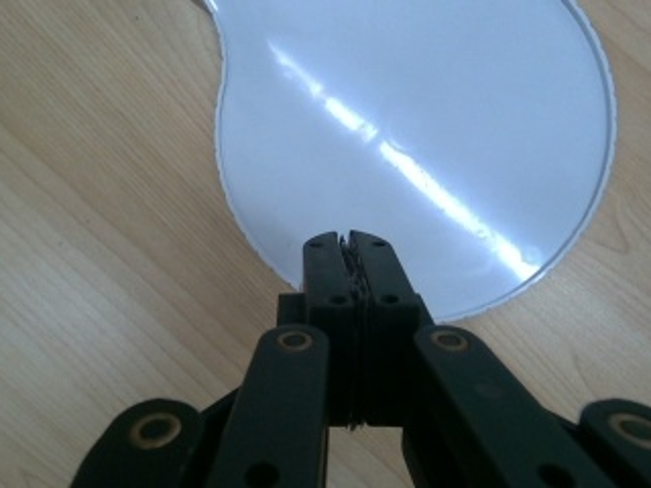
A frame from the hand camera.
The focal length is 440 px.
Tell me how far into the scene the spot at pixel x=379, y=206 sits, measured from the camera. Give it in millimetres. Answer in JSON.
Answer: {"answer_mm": 197}
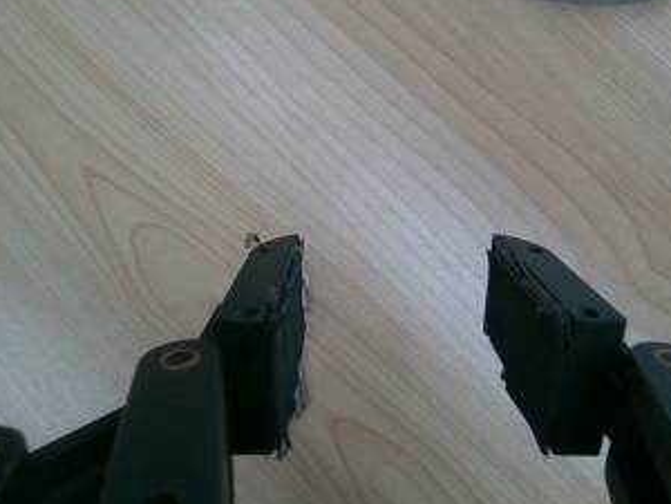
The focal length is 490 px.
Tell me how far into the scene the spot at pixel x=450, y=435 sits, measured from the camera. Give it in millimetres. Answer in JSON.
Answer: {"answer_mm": 163}
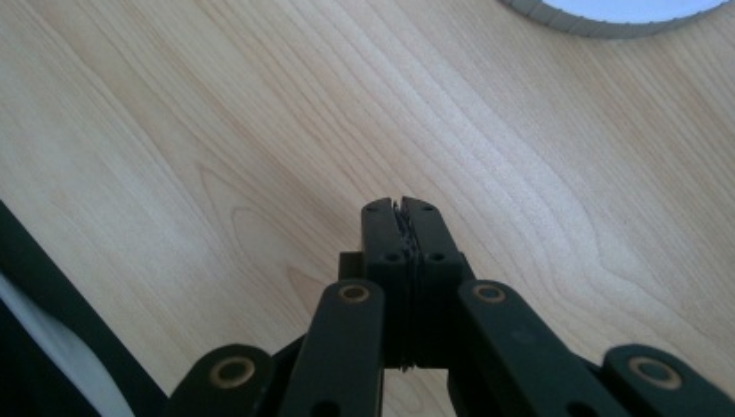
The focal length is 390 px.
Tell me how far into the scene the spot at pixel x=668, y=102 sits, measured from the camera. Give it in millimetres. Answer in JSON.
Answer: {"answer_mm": 187}
